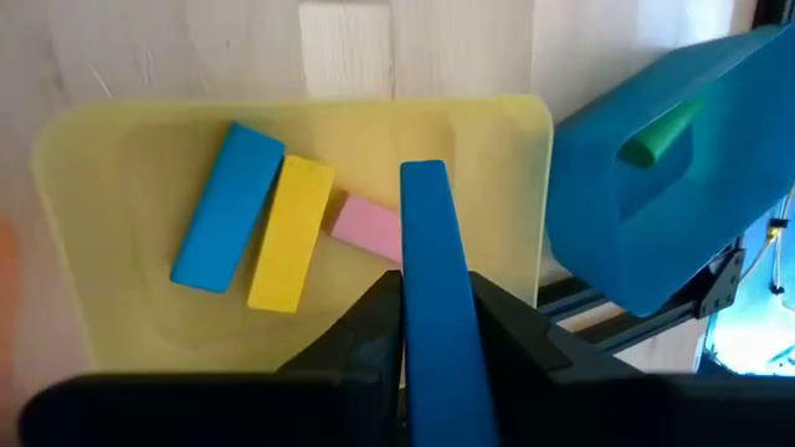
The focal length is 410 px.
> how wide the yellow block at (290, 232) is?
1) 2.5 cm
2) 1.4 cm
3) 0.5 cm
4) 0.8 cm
1
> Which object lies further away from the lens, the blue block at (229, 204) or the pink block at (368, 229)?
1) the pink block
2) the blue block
1
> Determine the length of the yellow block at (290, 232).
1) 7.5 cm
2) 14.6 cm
1
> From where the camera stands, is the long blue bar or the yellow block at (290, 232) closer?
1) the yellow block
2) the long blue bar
2
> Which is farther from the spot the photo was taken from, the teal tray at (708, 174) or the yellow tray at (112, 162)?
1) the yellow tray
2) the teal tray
2
